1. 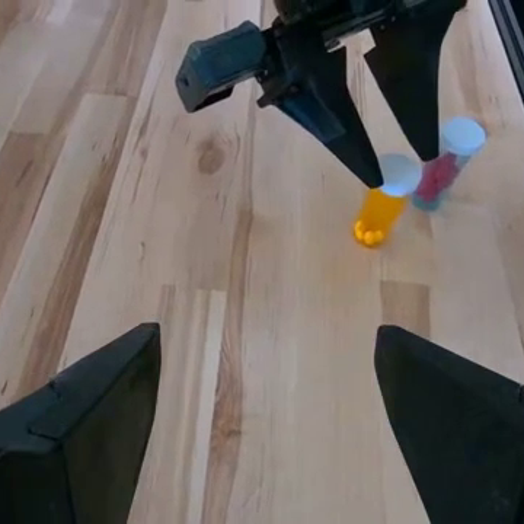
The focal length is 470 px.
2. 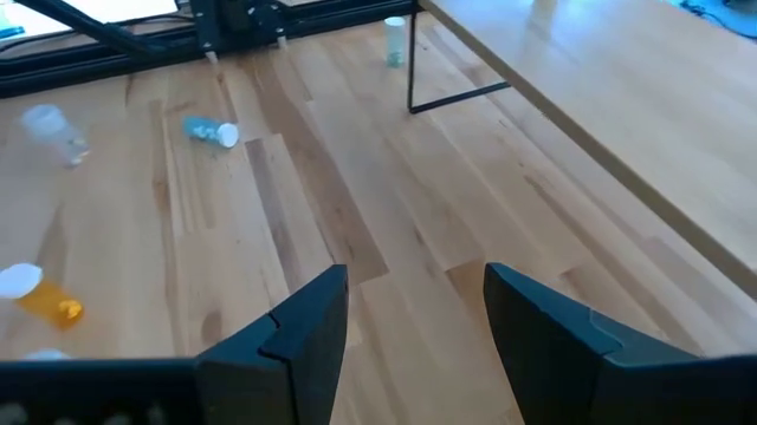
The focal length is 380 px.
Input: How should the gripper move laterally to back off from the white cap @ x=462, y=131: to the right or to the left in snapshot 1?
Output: left
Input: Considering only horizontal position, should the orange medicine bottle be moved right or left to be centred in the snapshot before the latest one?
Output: left
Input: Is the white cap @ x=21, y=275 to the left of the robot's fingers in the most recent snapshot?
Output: Yes
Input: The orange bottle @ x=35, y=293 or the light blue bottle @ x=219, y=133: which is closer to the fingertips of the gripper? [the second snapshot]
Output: orange bottle
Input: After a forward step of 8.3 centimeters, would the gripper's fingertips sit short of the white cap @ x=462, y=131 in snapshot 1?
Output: Yes
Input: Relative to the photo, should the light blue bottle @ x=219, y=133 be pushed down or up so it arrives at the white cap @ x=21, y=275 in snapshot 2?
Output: down
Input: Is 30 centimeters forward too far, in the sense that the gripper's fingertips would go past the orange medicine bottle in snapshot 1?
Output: Yes
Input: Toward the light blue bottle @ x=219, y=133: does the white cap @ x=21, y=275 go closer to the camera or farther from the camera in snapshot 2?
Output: farther
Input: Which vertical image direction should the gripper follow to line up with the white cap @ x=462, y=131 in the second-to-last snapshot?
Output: up
